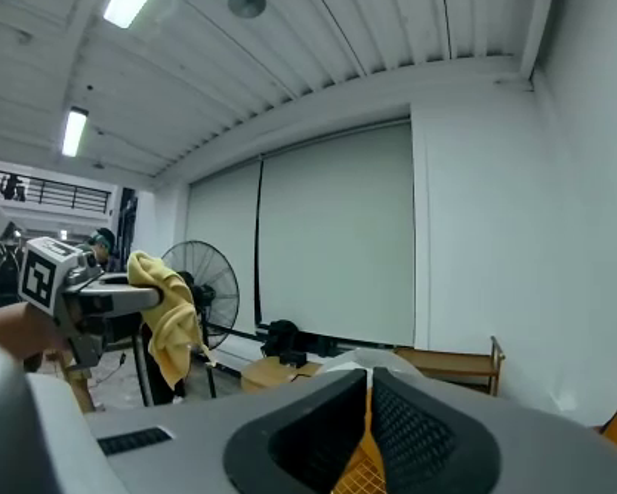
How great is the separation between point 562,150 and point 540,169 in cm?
20.8

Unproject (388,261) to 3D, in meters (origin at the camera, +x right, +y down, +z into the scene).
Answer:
(0.641, 0.112, 1.733)

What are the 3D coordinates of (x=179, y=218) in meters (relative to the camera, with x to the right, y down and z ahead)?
(-2.160, -0.482, 3.728)

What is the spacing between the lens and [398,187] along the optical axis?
1.739 metres

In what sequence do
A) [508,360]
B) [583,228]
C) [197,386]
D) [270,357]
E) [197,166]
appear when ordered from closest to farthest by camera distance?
[583,228] < [508,360] < [270,357] < [197,386] < [197,166]

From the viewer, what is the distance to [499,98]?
3.705 feet

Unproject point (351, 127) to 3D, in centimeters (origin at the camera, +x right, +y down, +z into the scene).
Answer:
(37.0, -117.8, 205.7)

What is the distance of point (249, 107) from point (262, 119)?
0.201 metres

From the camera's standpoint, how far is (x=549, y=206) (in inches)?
35.52

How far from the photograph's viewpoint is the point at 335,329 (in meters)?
1.994

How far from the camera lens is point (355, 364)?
3.318ft

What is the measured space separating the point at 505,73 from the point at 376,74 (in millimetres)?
1082

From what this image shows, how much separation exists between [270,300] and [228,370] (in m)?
1.164

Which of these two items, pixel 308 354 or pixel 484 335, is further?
pixel 308 354

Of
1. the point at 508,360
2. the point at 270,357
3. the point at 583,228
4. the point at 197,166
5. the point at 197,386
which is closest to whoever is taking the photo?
the point at 583,228

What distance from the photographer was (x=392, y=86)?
5.212 feet

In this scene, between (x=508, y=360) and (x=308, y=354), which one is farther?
(x=308, y=354)

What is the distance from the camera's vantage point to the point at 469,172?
125.9cm

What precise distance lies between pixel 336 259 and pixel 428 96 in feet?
5.319

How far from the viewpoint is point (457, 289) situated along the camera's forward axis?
49.17 inches

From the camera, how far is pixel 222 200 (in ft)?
10.561

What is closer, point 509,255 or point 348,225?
point 509,255

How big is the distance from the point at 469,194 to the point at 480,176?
155mm
